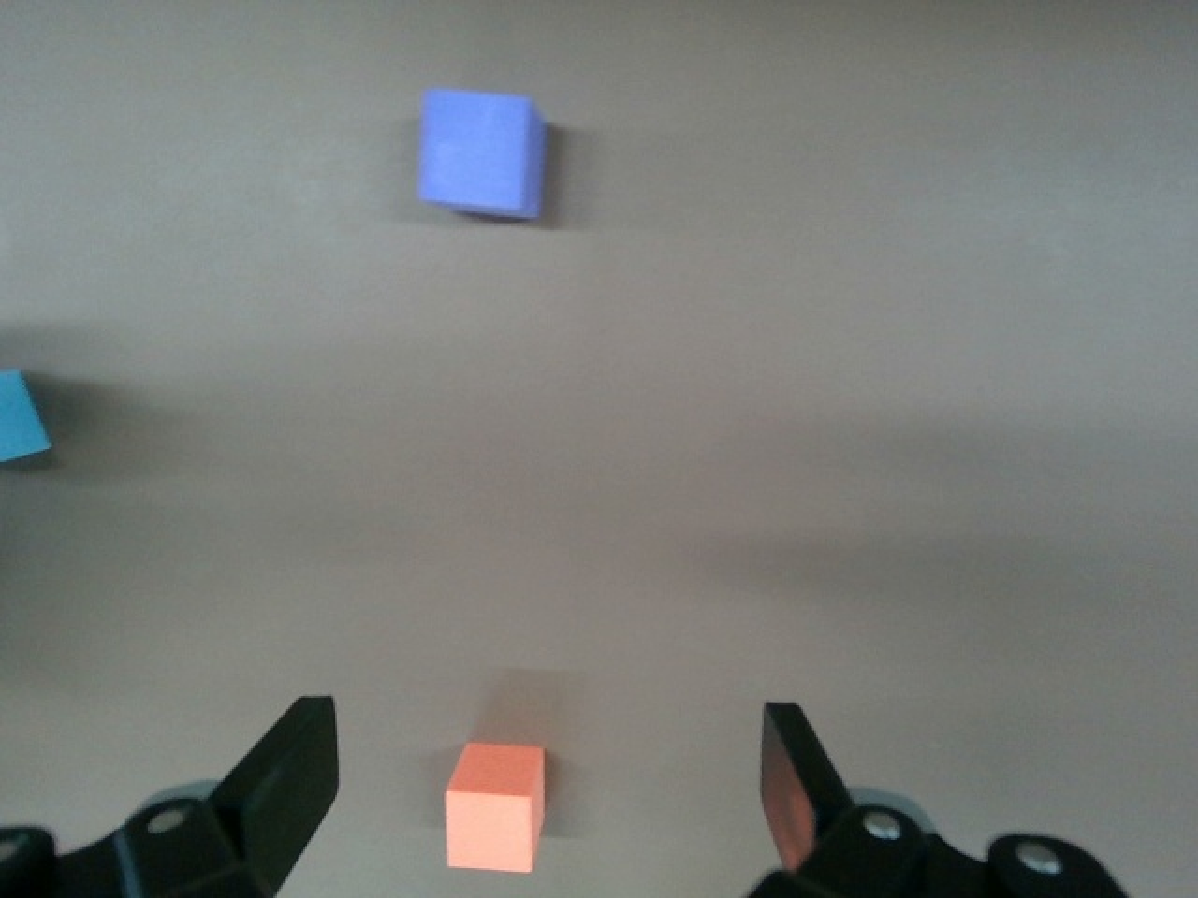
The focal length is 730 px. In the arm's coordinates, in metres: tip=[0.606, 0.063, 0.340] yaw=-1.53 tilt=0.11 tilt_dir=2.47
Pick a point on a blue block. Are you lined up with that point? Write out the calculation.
Blue block: at (480, 139)
Spot straight below the gripper: (620, 438)
Offset right in the picture ≈ -0.075 m
Offset up in the picture ≈ 0.182 m
Picture right, in the arm's axes = (cos(yaw), sin(yaw)) = (cos(-1.53), sin(-1.53)) = (0.041, -0.999)
Picture up, in the arm's axes = (-sin(yaw), cos(yaw)) = (0.999, 0.041)
Move = offset right * picture right + offset up * picture up = -0.075 * (0.041, -0.999) + 0.182 * (0.999, 0.041) = (0.179, 0.082) m
Goal = tip + move = (0.606, 0.063) + (0.179, 0.082) = (0.785, 0.145) m
Length of the move = sqrt(0.179^2 + 0.082^2) = 0.197 m
Lined up (within 0.02 m)? 0.197 >= 0.02, so no
